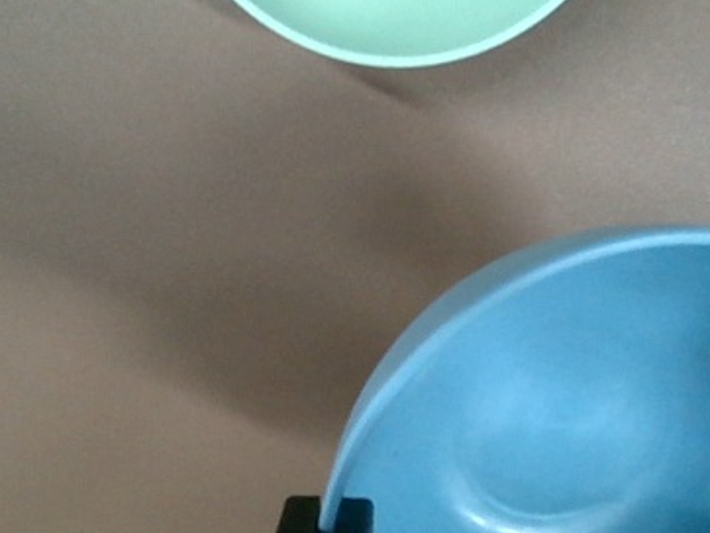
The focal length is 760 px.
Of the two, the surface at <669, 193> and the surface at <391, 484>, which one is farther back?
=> the surface at <669, 193>
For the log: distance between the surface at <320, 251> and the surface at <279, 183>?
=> It comes to 2.9 centimetres.
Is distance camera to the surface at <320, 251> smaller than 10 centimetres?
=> nope
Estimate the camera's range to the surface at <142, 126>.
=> It's roughly 27.3 centimetres from the lens.
